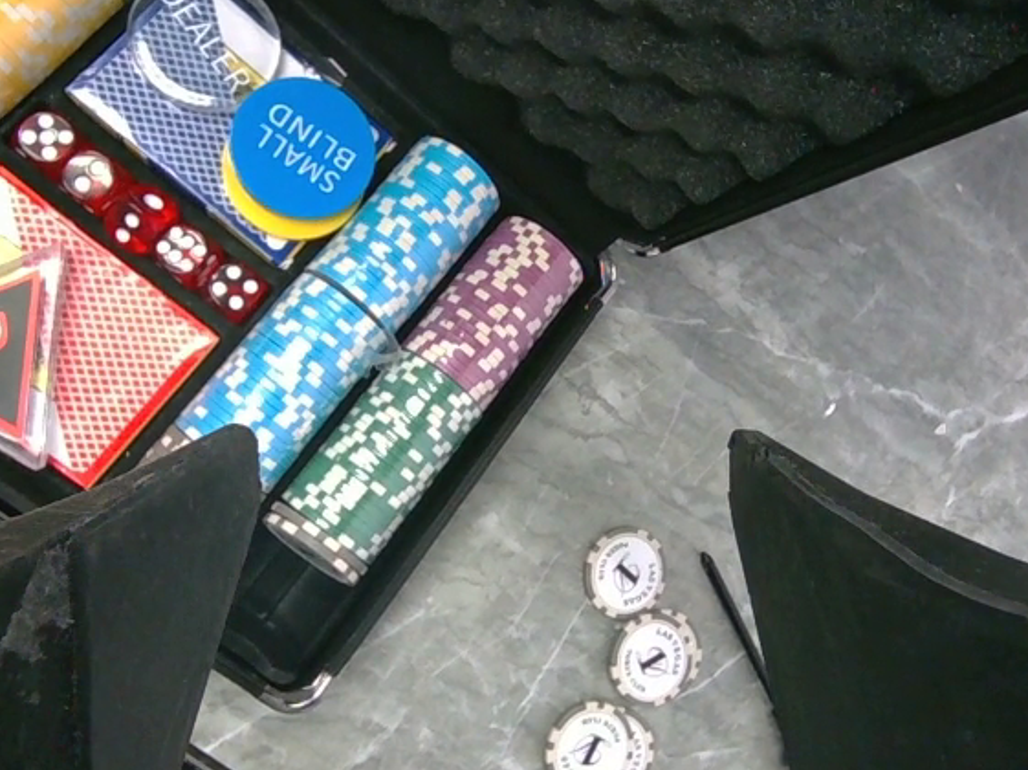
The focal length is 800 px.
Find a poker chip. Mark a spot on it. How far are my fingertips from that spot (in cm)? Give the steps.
Where the fingertips would meet: pixel (489, 444), depth ≈ 14.9 cm
Poker chip: pixel (622, 576), depth ≈ 34.7 cm
Forward = object depth − fingertip depth = 34.7 − 14.9 = 19.8 cm
Right of the fingertips ≈ 5.0 cm
Down from the fingertips ≈ 8.3 cm
Distance = √(forward² + right² + down²) = √(19.8² + 5.0² + 8.3²) = 22.0 cm
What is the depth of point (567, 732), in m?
0.33
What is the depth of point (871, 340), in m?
0.41
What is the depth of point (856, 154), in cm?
20.9
